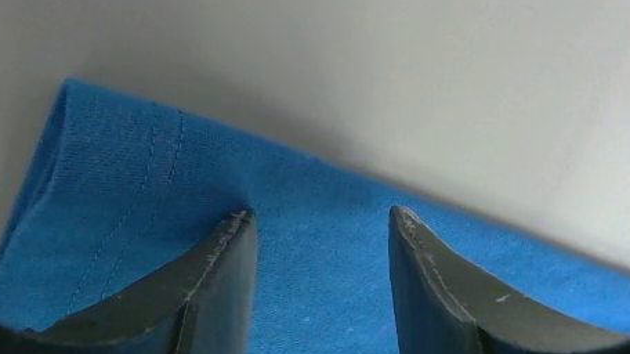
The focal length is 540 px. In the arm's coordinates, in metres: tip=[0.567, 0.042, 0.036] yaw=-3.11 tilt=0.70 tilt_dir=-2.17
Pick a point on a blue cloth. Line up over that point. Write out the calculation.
Blue cloth: pixel (323, 303)
Spot straight below the gripper: (308, 210)
Error right in the image ≈ 0.007 m
Error up in the image ≈ -0.035 m
Image right, in the arm's axes = (cos(yaw), sin(yaw)) = (cos(-3.11), sin(-3.11)) = (-1.000, -0.032)
Image up, in the arm's axes = (-sin(yaw), cos(yaw)) = (0.032, -1.000)
Move = error right × image right + error up × image up = 0.007 × (-1.000, -0.032) + (-0.035) × (0.032, -1.000) = (-0.008, 0.035) m
Goal = tip + move = (0.567, 0.042) + (-0.008, 0.035) = (0.559, 0.077) m
Length of the move = √((-0.008)² + 0.035²) = 0.036 m
Lined up before moving (within 0.02 m)? 0.036 ≥ 0.02, so no
